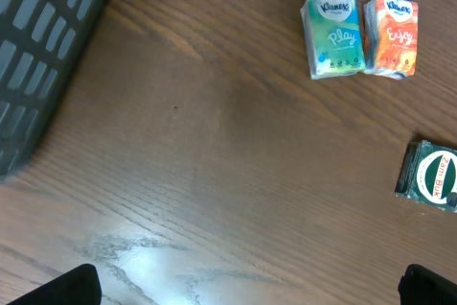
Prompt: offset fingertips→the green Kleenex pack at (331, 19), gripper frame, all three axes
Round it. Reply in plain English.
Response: Getting the fingertips onto the green Kleenex pack at (331, 19) requires moving 8 centimeters right, 7 centimeters up and 26 centimeters forward.

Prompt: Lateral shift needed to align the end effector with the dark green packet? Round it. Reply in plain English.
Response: Measured left/right from the fingertips, the dark green packet sits 19 centimeters right.

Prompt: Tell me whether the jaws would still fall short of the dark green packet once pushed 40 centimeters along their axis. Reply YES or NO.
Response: NO

